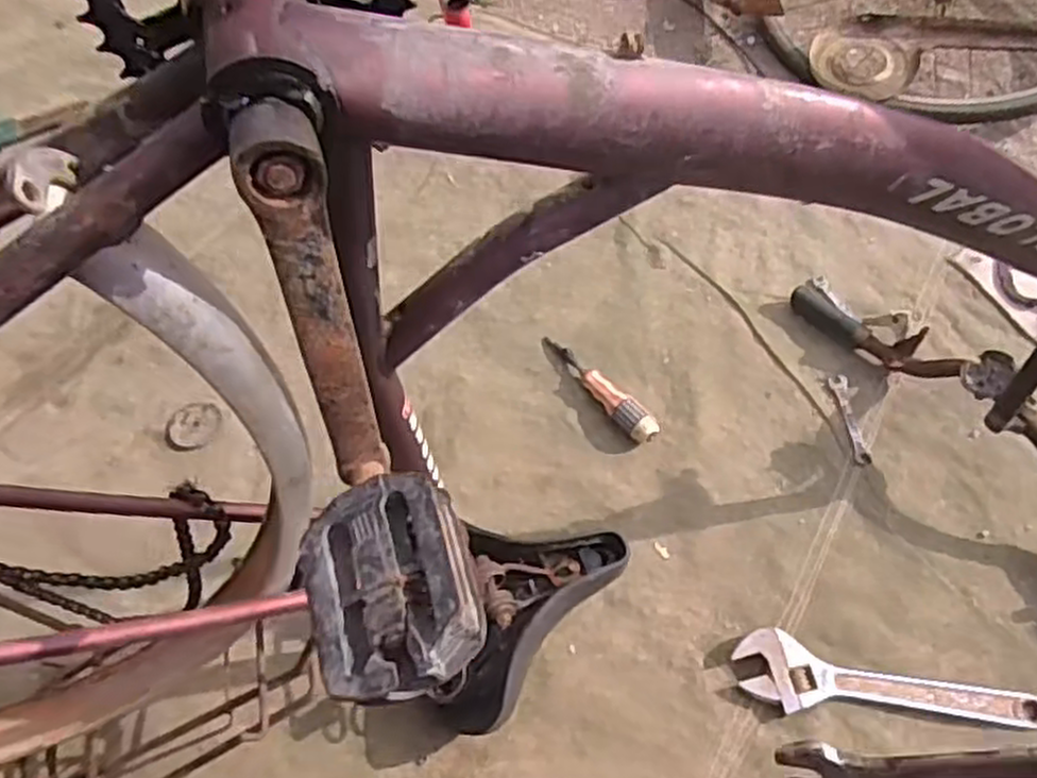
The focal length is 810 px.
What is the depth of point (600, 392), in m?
0.932
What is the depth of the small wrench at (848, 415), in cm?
93.6
